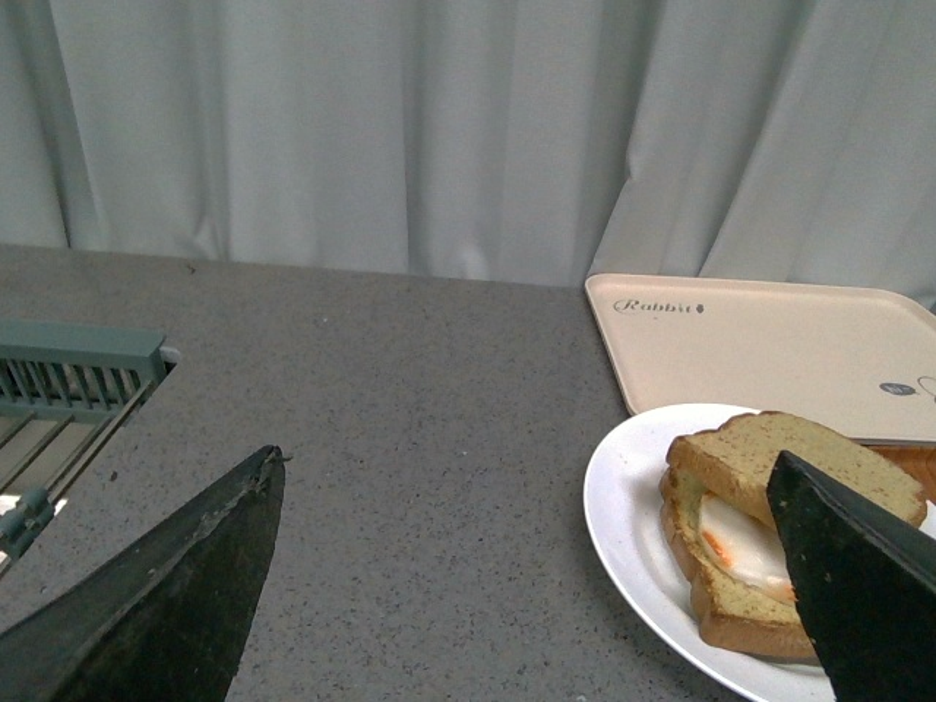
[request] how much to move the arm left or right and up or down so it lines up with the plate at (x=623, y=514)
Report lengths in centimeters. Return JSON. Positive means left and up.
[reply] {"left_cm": -8.7, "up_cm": -19.7}
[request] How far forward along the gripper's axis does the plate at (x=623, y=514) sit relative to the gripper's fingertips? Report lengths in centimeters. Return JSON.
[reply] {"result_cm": 18.6}
